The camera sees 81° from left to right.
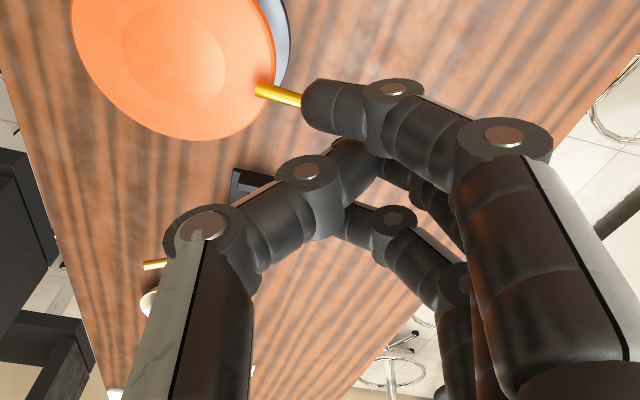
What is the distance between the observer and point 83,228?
78.4cm

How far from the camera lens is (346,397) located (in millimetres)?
3101

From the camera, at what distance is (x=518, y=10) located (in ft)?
1.542

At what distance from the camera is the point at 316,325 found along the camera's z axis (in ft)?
3.356

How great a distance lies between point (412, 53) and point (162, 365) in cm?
52.3

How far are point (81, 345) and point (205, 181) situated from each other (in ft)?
4.753

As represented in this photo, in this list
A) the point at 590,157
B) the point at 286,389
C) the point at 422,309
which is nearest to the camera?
the point at 286,389

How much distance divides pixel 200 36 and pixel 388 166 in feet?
1.244

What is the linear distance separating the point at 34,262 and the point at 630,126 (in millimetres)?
2080

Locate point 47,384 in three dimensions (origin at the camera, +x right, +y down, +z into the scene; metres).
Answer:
(-1.025, 0.694, 1.418)

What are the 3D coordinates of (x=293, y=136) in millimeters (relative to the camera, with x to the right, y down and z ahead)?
(-43, -103, 610)

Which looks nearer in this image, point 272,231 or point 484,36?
point 272,231

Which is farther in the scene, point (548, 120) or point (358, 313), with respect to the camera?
point (358, 313)

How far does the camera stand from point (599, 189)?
161.5 cm

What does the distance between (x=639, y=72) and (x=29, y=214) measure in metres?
1.964

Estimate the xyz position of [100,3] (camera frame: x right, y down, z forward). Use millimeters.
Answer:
(-236, -211, 406)

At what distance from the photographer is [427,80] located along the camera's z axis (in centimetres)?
53.7

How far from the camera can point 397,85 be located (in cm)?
9.9

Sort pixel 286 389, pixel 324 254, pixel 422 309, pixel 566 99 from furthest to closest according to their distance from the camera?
1. pixel 422 309
2. pixel 286 389
3. pixel 324 254
4. pixel 566 99

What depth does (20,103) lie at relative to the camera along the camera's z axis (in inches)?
23.11

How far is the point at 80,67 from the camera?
543mm

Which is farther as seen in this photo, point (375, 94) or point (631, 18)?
point (631, 18)

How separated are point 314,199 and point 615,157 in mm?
1832
